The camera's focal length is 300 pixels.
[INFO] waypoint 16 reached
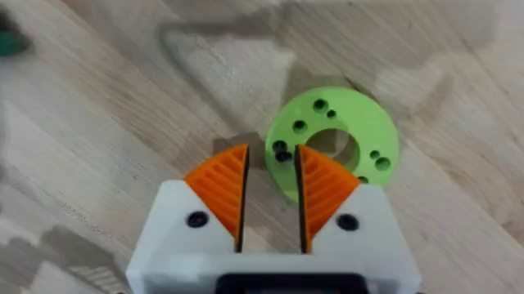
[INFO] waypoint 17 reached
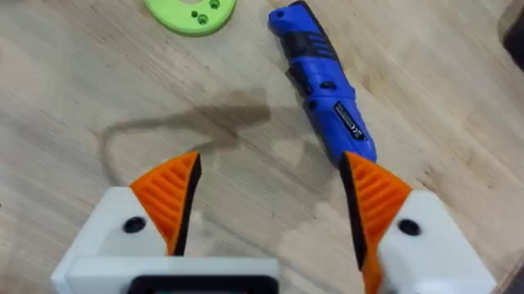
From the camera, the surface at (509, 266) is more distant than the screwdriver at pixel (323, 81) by 151 millimeters.
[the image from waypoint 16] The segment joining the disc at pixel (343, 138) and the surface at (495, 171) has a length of 114 millimeters.
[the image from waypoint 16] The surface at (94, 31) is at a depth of 208 millimeters.
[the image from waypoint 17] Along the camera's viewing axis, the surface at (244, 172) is 330 millimeters out.
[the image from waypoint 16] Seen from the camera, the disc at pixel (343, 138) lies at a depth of 215 millimeters.
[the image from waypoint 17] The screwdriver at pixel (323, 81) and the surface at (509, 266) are 409 millimeters apart.
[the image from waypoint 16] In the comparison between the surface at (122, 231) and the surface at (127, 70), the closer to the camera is the surface at (127, 70).
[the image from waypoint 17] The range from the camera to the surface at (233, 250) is 337 millimeters.
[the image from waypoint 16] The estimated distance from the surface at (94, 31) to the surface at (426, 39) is 224 millimeters.
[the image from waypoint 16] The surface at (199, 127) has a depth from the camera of 223 millimeters.
